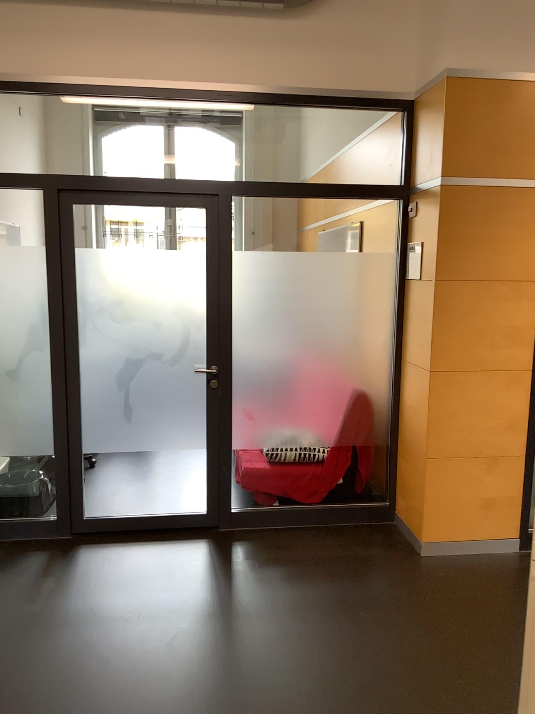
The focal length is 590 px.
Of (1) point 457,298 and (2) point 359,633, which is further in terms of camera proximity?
(1) point 457,298

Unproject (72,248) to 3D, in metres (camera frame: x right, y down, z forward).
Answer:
(-1.13, -0.59, 3.46)

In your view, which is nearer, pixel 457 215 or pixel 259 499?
pixel 457 215

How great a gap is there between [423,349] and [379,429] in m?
0.71

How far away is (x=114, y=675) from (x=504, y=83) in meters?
3.39

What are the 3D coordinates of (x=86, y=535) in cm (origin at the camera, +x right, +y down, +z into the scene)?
(-109, 113, 360)

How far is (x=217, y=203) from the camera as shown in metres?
3.50

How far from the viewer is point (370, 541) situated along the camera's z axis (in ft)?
11.7

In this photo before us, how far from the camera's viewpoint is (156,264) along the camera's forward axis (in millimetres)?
3551

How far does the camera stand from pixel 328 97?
11.2ft

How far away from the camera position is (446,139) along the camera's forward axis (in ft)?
10.2

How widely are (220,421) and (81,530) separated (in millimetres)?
1068

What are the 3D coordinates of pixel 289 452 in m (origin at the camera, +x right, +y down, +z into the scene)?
(0.15, 0.65, 3.78)

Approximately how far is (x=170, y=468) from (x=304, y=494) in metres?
0.88

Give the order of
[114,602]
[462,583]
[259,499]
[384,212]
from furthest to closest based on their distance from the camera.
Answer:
[384,212]
[259,499]
[462,583]
[114,602]

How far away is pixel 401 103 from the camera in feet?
11.5

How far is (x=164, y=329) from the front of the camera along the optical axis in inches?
141

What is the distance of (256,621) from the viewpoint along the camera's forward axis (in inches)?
108

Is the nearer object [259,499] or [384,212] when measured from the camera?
[259,499]

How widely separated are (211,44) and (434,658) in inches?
131

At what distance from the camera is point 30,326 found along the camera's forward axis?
3482 mm

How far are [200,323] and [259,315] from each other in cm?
36

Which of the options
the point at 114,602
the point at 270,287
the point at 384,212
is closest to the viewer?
the point at 114,602
